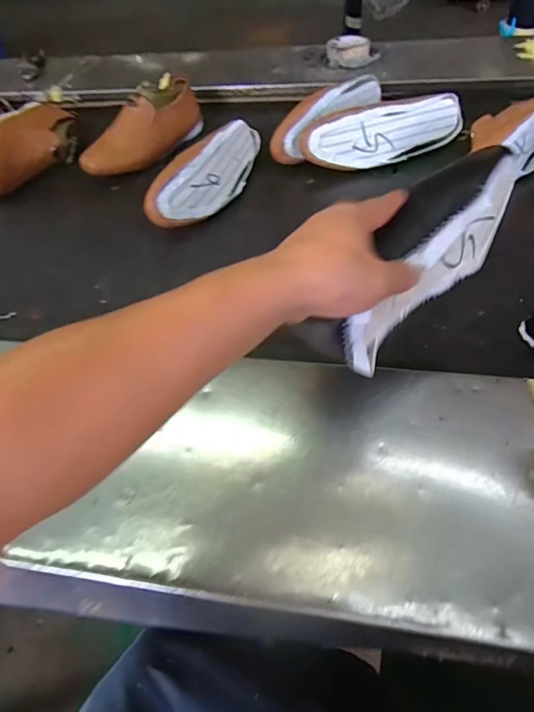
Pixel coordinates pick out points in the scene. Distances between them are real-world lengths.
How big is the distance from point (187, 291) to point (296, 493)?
203 mm

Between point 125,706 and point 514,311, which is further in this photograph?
point 514,311

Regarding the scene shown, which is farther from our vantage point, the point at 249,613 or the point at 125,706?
the point at 125,706

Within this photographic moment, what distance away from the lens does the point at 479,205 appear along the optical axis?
0.366 metres

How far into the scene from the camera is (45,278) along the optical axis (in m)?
0.651

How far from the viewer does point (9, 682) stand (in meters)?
0.878

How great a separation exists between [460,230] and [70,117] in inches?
32.52

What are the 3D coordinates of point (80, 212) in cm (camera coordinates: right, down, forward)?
(-28.7, -22.0, 68.6)

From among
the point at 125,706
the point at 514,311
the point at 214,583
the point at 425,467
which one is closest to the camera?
the point at 214,583

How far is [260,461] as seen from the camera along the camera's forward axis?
39.2 centimetres

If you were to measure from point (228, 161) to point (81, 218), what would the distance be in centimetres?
24.5

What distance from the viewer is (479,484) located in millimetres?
360

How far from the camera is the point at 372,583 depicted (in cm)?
33.0

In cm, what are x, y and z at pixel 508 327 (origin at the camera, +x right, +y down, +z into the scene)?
(27.5, -3.2, 50.7)

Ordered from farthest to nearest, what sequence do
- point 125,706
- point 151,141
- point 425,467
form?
1. point 151,141
2. point 125,706
3. point 425,467

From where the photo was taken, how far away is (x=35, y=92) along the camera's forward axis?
1029mm

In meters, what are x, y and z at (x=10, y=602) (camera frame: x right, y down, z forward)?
(-0.205, 0.197, 0.356)

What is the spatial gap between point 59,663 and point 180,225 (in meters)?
0.903

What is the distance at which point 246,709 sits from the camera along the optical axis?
43.8 centimetres

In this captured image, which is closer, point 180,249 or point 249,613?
point 249,613

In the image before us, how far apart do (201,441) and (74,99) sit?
954mm

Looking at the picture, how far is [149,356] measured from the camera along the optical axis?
0.239 meters

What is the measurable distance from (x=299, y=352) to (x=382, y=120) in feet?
1.454
